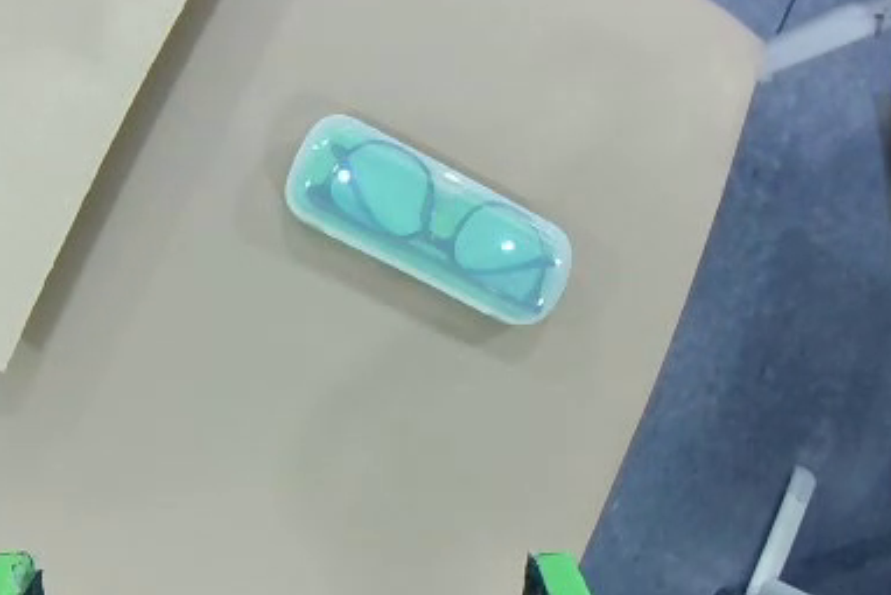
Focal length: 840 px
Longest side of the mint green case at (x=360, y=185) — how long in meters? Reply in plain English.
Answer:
Roughly 0.159 metres at its longest.
